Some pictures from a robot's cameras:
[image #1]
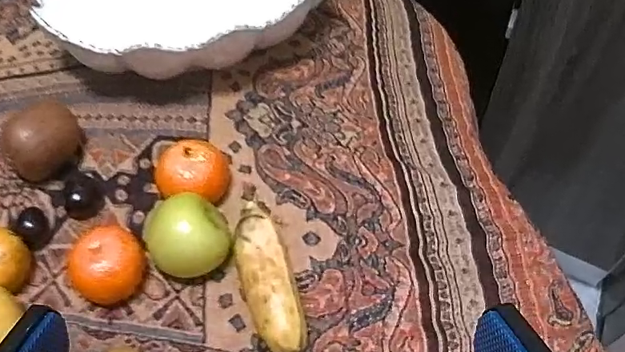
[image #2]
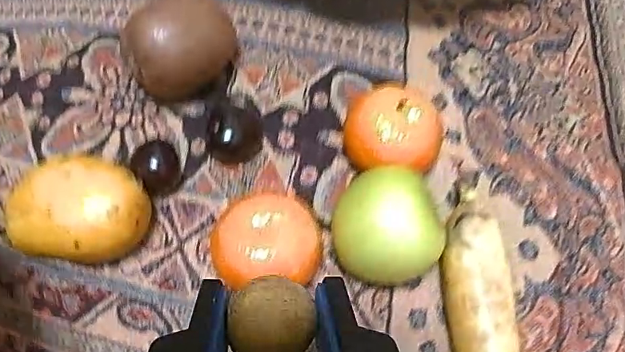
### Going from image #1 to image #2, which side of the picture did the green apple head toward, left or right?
Right

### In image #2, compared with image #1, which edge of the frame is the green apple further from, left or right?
Left

